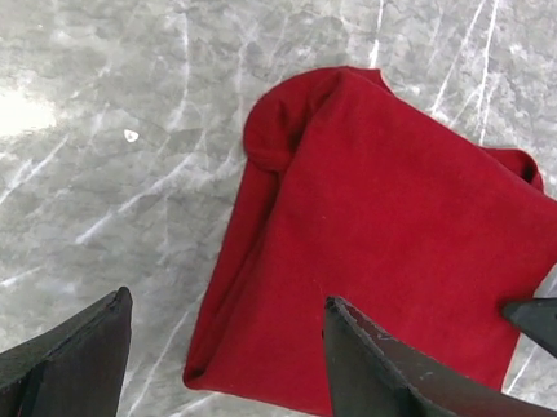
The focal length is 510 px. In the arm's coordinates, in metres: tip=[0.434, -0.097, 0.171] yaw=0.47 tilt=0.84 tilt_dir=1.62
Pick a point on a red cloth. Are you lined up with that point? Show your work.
Red cloth: at (367, 205)
Spot straight below the gripper: (127, 241)
Error right in the image ≈ 0.137 m
Error up in the image ≈ 0.020 m
Image right, in the arm's axes = (cos(yaw), sin(yaw)) = (cos(0.47), sin(0.47)) = (0.892, 0.453)
Image up, in the arm's axes = (-sin(yaw), cos(yaw)) = (-0.453, 0.892)
Move = error right × image right + error up × image up = 0.137 × (0.892, 0.453) + 0.020 × (-0.453, 0.892) = (0.113, 0.080) m
Target = tip + move = (0.434, -0.097) + (0.113, 0.080) = (0.547, -0.017) m
Length of the move = √(0.113² + 0.080²) = 0.138 m
Lined up (within 0.02 m)? 0.138 ≥ 0.02, so no
